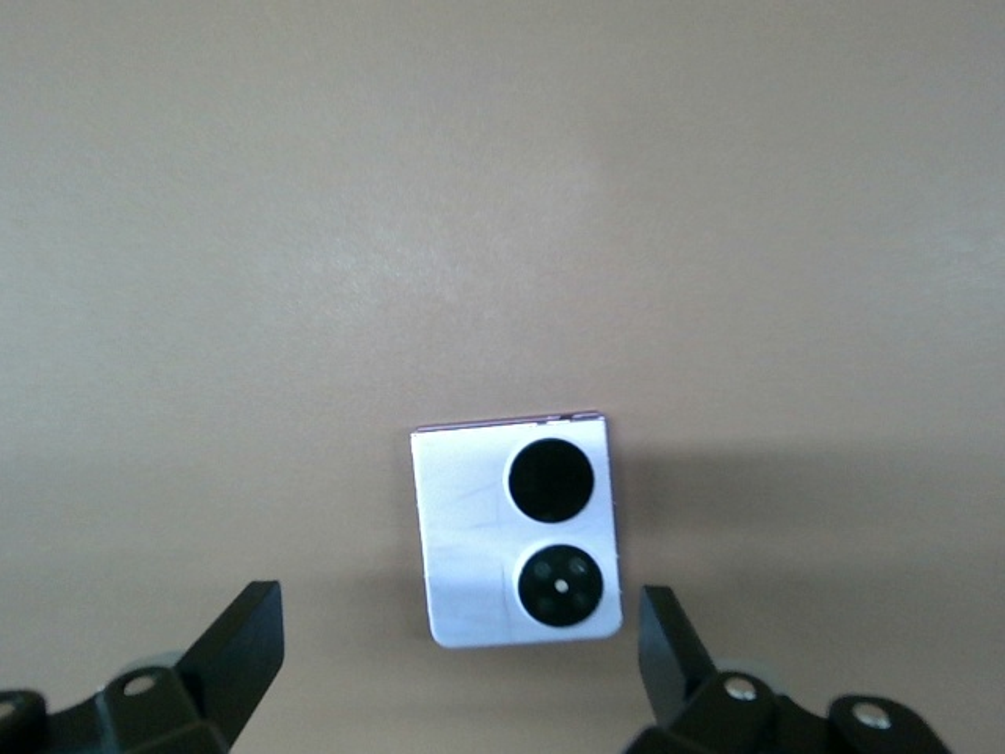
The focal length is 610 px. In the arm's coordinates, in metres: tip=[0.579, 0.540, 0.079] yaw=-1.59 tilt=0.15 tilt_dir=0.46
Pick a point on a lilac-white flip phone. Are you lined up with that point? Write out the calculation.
Lilac-white flip phone: pixel (514, 530)
Going straight down, the gripper lands at: (486, 544)
Gap right in the image ~ 0.010 m
Gap up in the image ~ 0.005 m
Image right, in the arm's axes = (cos(yaw), sin(yaw)) = (cos(-1.59), sin(-1.59)) = (-0.019, -1.000)
Image up, in the arm's axes = (-sin(yaw), cos(yaw)) = (1.000, -0.019)
Move = gap right * image right + gap up * image up = 0.010 * (-0.019, -1.000) + 0.005 * (1.000, -0.019) = (0.005, -0.010) m
Target = tip + move = (0.579, 0.540) + (0.005, -0.010) = (0.584, 0.530) m
Distance to move = sqrt(0.005**2 + (-0.010)**2) = 0.011 m
Lined up (within 0.02 m)? 0.011 < 0.02, so yes
